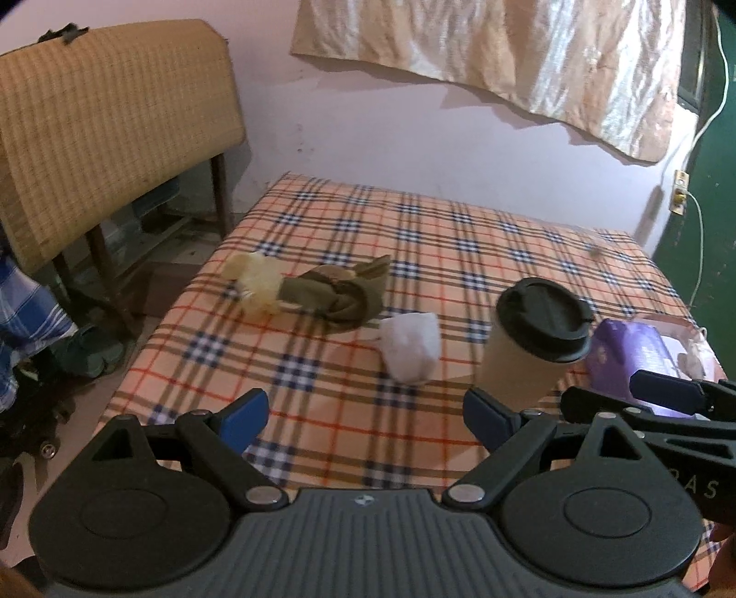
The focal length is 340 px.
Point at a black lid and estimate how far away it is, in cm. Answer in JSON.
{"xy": [536, 341], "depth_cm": 22.6}
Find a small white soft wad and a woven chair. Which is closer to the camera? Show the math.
Small white soft wad: pixel (410, 347), depth: about 30.7 cm
Woven chair: pixel (106, 124), depth: about 46.0 cm
Comparison: 30.7 < 46.0
Closer to the camera: small white soft wad
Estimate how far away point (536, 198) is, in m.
1.02
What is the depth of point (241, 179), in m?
1.14
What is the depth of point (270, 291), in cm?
36.3
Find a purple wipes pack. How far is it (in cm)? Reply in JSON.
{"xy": [633, 357], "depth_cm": 27.3}
